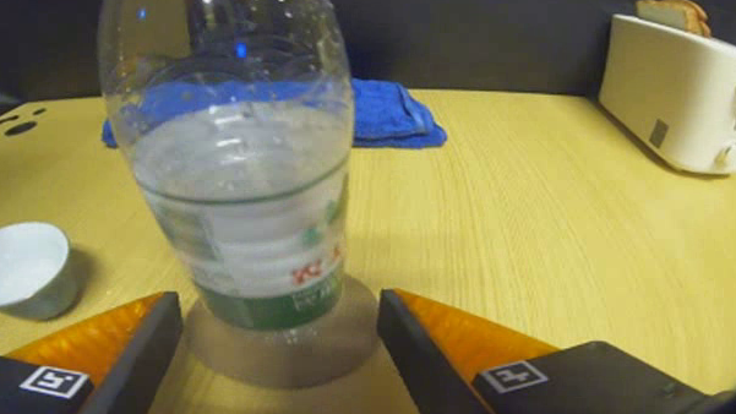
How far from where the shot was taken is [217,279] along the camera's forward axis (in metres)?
0.110

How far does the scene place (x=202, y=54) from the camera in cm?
6.6

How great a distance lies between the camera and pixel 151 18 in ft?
0.192

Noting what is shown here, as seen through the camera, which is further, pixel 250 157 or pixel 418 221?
pixel 418 221

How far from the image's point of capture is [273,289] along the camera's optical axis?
0.115 m

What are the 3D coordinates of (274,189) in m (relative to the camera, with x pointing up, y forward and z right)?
(0.005, 0.090, -0.023)

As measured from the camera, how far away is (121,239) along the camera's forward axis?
0.704 feet

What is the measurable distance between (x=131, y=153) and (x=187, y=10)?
0.143ft

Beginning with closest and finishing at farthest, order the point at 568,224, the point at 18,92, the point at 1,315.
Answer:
the point at 1,315 < the point at 568,224 < the point at 18,92

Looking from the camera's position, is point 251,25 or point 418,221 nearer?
point 251,25

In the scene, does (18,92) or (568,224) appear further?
(18,92)

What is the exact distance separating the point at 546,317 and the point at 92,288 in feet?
0.893

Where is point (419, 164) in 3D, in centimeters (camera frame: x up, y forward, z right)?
(3.9, 31.0, 4.4)

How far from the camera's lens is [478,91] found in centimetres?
48.4

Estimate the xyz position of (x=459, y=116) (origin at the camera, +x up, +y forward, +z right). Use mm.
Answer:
(110, 396, 108)

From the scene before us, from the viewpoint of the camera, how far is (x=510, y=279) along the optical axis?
20.9 centimetres

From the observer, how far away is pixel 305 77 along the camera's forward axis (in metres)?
0.081

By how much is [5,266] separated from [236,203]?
0.675 ft

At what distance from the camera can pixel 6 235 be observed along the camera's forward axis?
150 mm

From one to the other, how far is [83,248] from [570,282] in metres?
0.332

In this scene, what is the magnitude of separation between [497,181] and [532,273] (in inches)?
4.22

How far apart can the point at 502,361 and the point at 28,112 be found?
0.698 metres

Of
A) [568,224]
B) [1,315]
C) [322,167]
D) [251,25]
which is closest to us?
[251,25]
